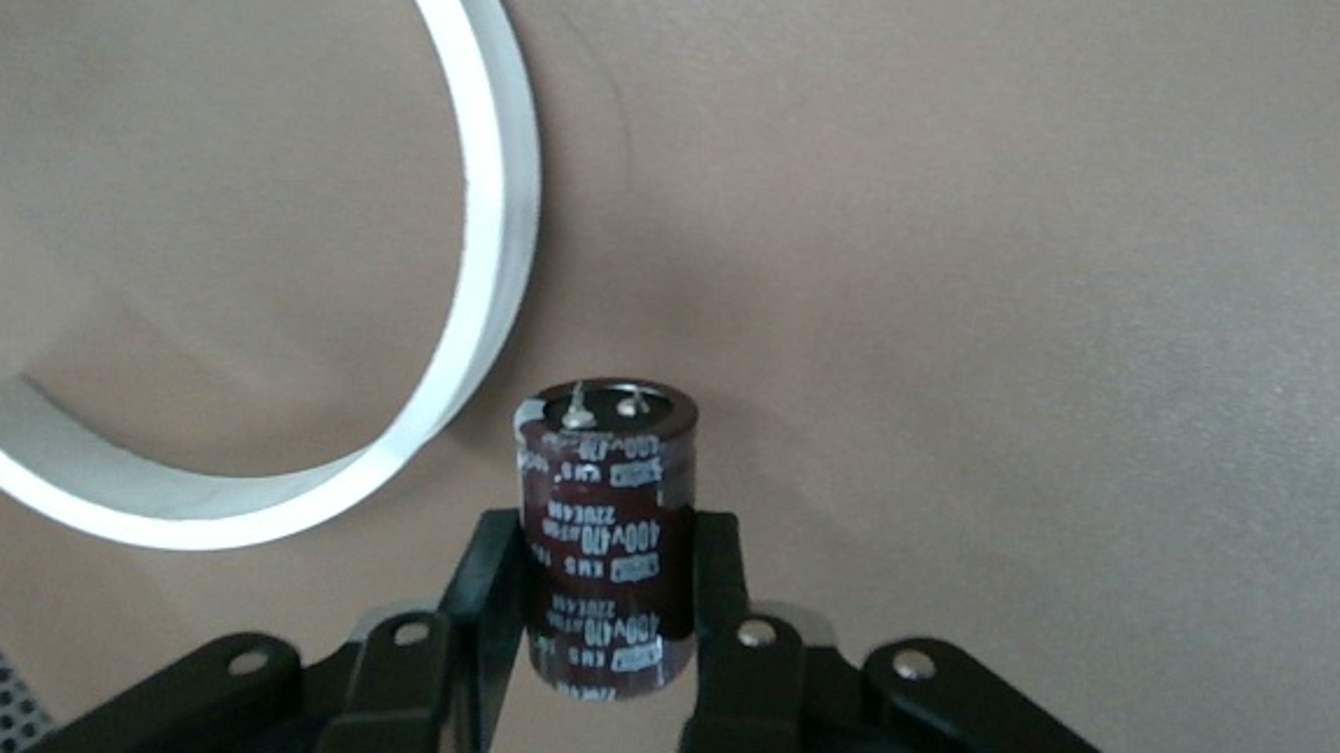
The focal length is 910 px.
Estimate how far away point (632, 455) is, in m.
0.14
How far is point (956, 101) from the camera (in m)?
0.17
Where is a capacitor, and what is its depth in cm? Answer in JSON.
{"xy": [604, 444], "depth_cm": 13.9}
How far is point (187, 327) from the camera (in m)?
0.21
